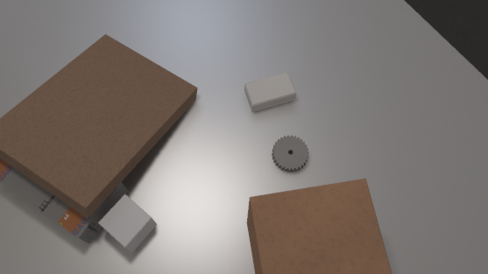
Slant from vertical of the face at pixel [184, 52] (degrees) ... 90
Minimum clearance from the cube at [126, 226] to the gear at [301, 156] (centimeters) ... 14.5
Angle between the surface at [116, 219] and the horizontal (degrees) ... 0
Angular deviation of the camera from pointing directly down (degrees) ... 20
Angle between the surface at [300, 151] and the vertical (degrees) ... 90
